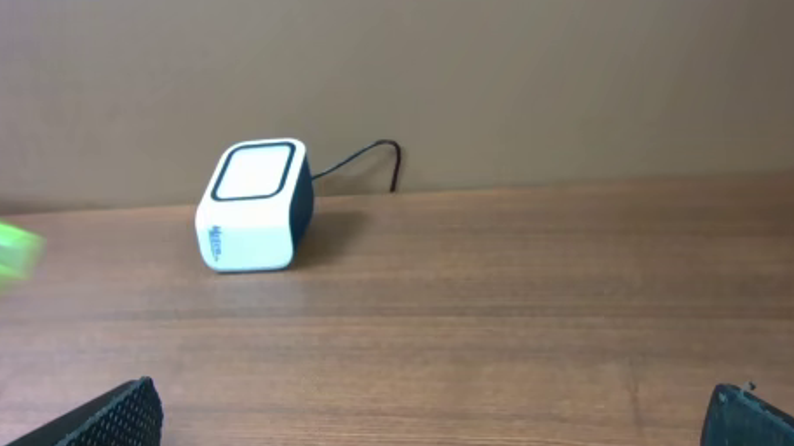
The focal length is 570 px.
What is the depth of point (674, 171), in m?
0.600
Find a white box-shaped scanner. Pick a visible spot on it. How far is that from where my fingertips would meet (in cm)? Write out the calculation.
Where the fingertips would meet: at (430, 409), depth ≈ 9.5 cm
White box-shaped scanner: at (256, 201), depth ≈ 50.4 cm
Forward = object depth − fingertip depth = 50.4 − 9.5 = 40.9 cm
Right of the fingertips ≈ -15.6 cm
Down from the fingertips ≈ -3.5 cm
Distance = √(forward² + right² + down²) = √(40.9² + (-15.6)² + (-3.5)²) = 43.9 cm
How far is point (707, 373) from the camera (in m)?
0.342
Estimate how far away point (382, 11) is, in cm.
56.0
